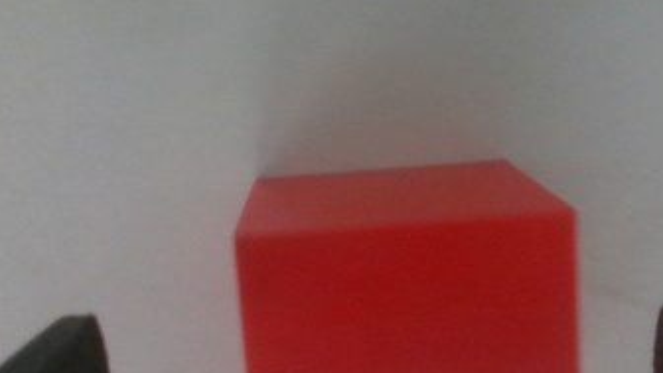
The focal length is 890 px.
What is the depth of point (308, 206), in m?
0.143
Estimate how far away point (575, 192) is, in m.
0.175
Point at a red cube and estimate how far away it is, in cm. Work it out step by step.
Pixel: (405, 263)
Opposite edges: (246, 339), (575, 330)
Apparent size = √((575 − 246)² + (339 − 330)²) = 329 px
True size ≈ 5.1 cm
Depth = focal length × true size ÷ apparent size = 890 × 5.1 ÷ 329 = 13.8 cm
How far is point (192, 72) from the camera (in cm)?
16.4
